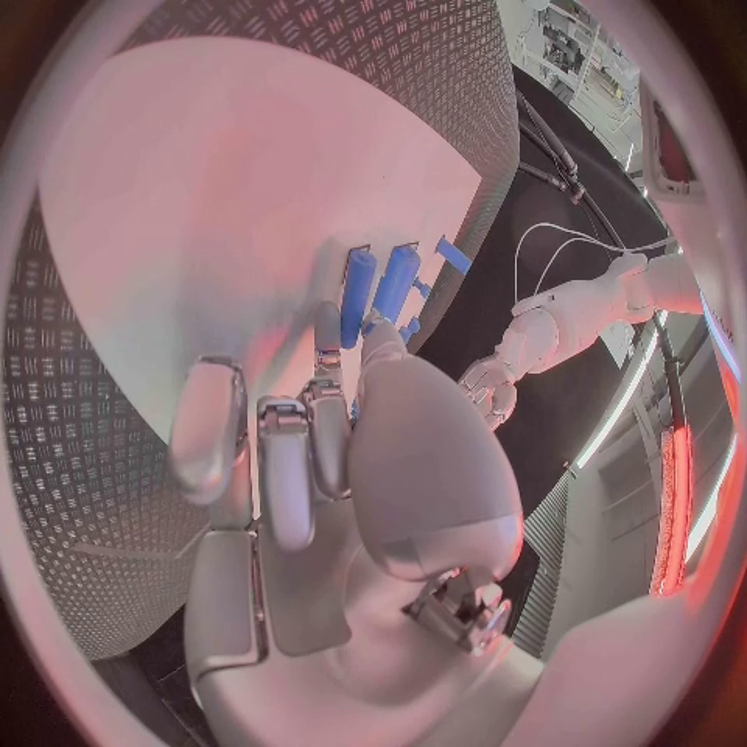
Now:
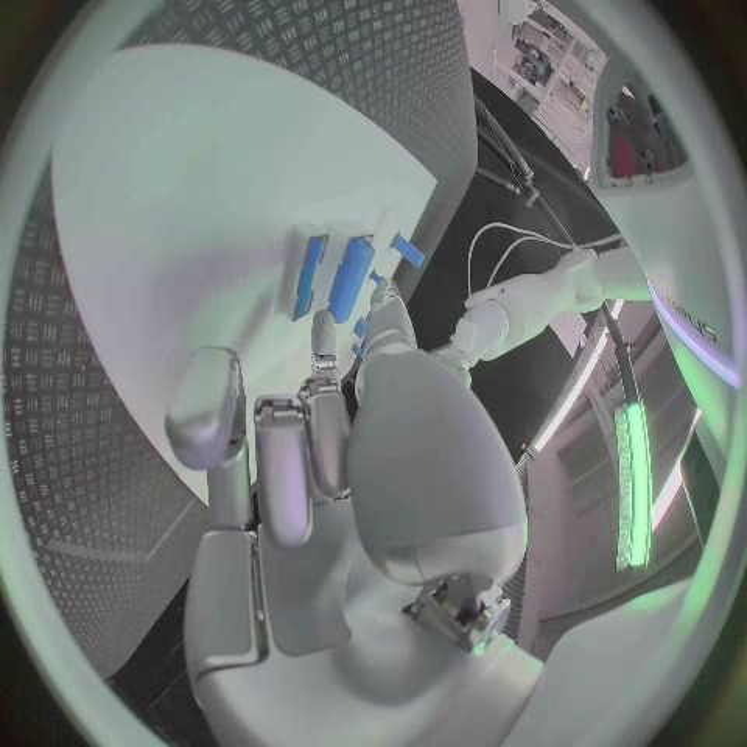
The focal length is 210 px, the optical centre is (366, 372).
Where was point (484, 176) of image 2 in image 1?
[528, 172]
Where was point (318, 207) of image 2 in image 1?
[357, 214]
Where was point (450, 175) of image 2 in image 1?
[494, 170]
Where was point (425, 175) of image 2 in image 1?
[469, 171]
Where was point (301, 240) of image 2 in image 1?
[339, 252]
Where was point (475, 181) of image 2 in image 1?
[518, 177]
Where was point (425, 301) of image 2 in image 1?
[471, 308]
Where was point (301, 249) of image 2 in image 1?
[340, 261]
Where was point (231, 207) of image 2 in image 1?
[257, 220]
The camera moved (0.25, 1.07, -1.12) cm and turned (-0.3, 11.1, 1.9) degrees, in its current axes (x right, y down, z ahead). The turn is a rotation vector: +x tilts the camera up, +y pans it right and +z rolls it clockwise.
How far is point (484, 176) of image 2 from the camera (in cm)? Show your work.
Match in image 1: (528, 172)
Lens distortion: too large to triangulate
Depth by eye ≈ 51.1 cm
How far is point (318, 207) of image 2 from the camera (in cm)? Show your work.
Match in image 1: (357, 214)
Lens distortion: too large to triangulate
Depth by eye ≈ 11.5 cm
